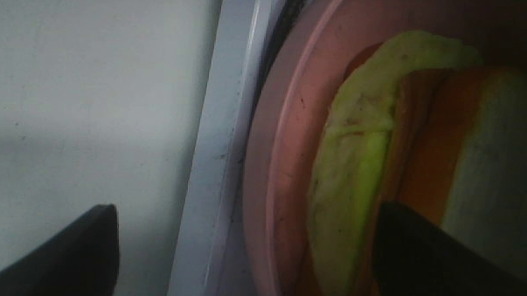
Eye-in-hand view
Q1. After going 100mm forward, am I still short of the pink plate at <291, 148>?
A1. no

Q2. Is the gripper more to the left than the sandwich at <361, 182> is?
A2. yes

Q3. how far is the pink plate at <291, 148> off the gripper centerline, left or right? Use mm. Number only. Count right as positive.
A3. 20

